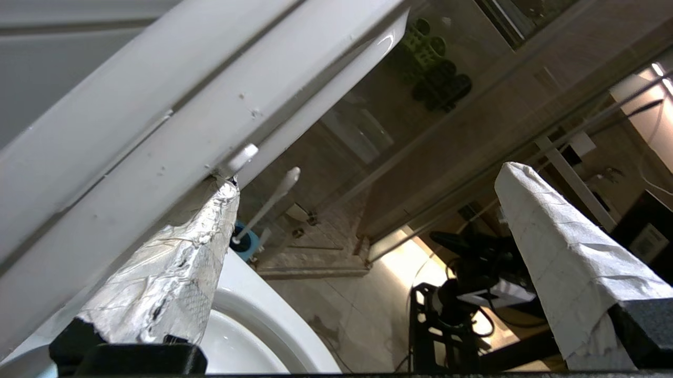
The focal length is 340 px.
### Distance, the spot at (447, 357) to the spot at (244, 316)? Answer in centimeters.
Around 44.1cm, point to point.

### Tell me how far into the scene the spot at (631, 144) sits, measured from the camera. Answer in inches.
Roughly 60.2in.

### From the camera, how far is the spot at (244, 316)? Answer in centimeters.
Estimated at 46.0cm.

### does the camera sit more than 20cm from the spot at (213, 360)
Yes.

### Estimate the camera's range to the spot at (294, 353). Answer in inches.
The spot at (294, 353) sits about 19.0in away.

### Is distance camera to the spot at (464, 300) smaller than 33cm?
No.

